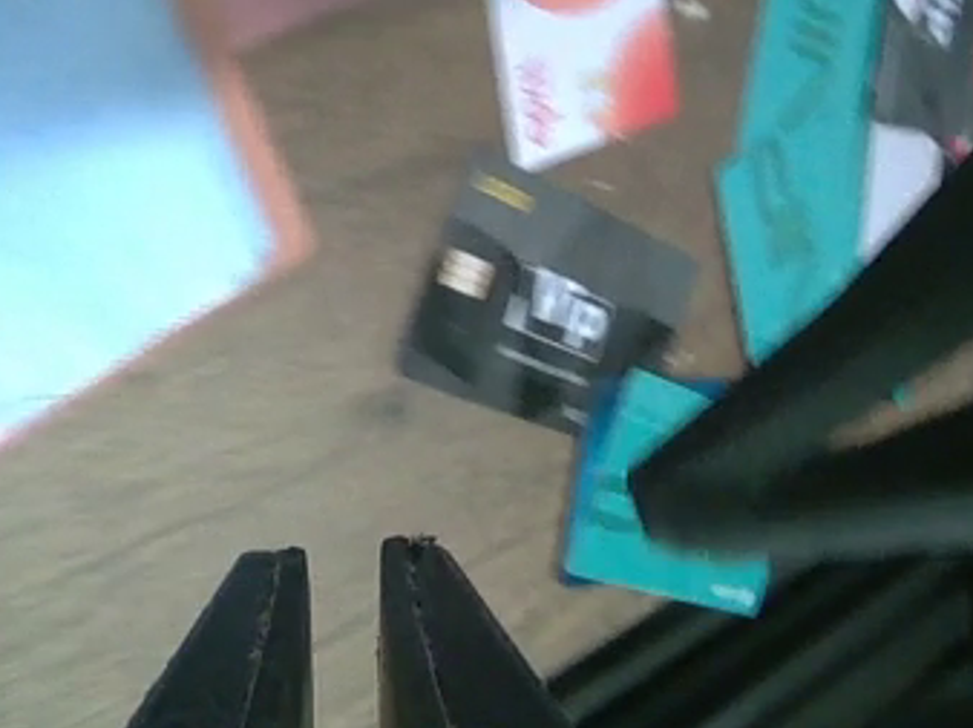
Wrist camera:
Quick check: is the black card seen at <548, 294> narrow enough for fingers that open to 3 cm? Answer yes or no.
no
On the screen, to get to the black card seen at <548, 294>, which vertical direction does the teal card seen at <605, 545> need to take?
up
